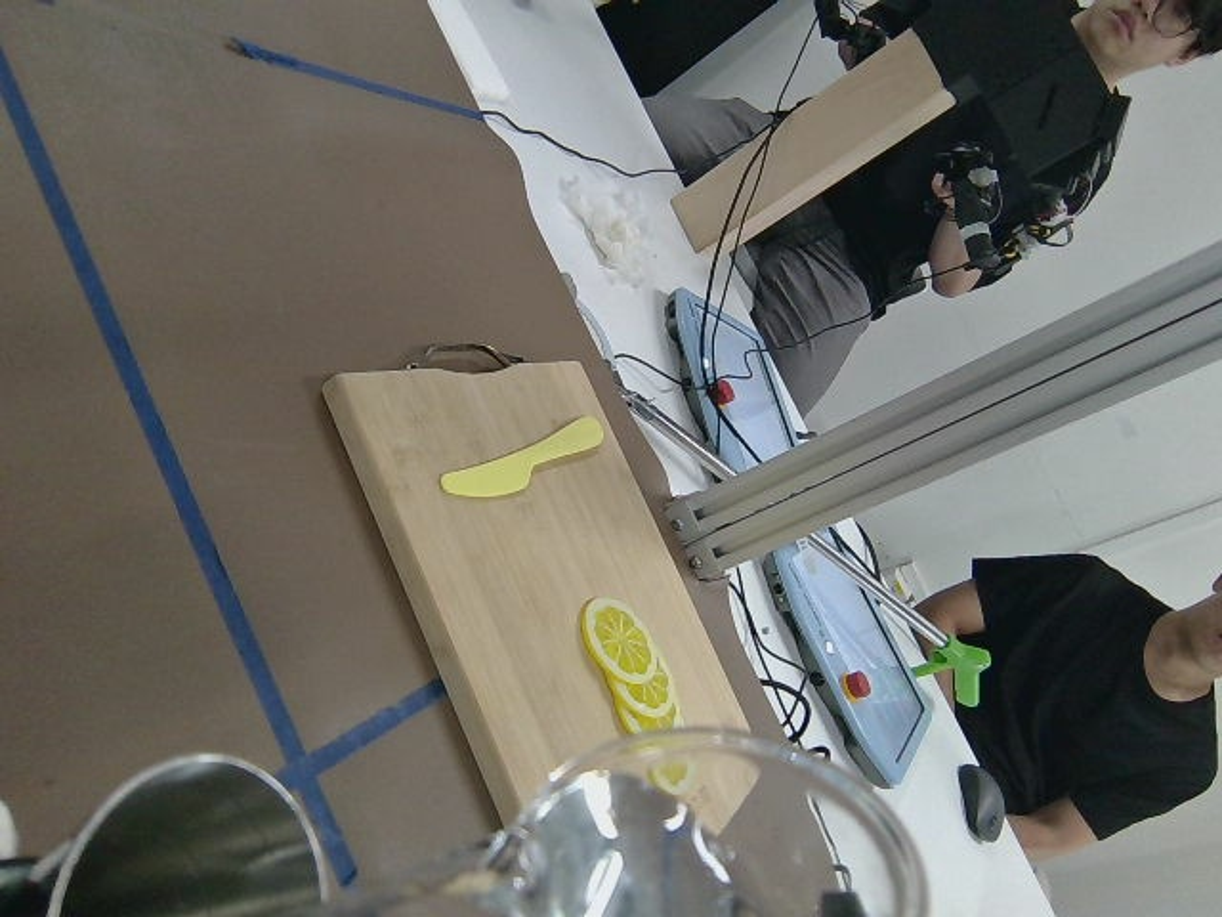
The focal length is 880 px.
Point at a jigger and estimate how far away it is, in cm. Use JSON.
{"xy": [182, 841], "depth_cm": 15.8}
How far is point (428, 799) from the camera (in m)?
0.42
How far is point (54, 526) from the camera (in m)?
0.34
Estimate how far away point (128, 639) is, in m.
0.34
